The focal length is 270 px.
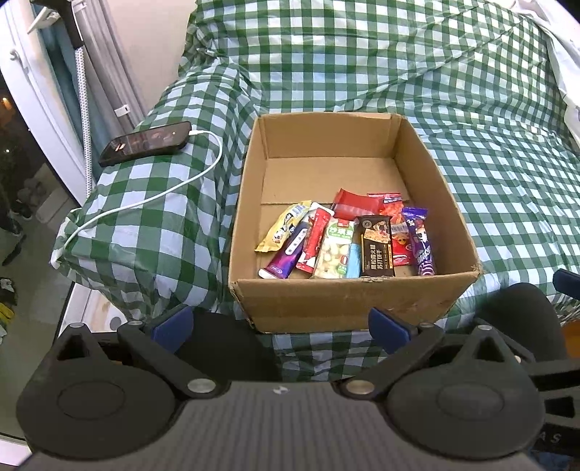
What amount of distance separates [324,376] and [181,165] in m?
0.453

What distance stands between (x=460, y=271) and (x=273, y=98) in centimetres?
63.9

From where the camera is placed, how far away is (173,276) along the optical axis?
29.5 centimetres

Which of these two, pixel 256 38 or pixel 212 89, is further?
pixel 256 38

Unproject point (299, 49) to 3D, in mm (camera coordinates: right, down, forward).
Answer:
(46, -520, 593)

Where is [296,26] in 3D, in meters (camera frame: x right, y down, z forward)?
(0.038, -0.578, 0.551)

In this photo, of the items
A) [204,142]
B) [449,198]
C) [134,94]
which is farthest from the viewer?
[134,94]

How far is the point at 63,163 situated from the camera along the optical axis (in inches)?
29.82

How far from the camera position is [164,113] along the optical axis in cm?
44.1

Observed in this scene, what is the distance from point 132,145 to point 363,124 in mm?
402

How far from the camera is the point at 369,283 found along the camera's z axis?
0.246 meters

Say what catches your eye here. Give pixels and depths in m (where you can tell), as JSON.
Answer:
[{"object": "snack packets", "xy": [344, 239], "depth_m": 0.361}, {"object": "charging phone", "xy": [145, 143], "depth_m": 0.362}, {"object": "cardboard box", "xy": [450, 203], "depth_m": 0.302}, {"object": "green-checked cover", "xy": [508, 152]}]

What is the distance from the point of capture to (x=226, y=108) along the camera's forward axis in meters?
0.514

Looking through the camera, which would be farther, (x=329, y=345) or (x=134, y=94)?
(x=134, y=94)

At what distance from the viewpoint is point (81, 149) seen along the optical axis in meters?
0.799

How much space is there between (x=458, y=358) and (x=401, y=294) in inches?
8.28

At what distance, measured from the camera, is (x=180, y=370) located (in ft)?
0.209

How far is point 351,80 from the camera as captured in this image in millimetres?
633
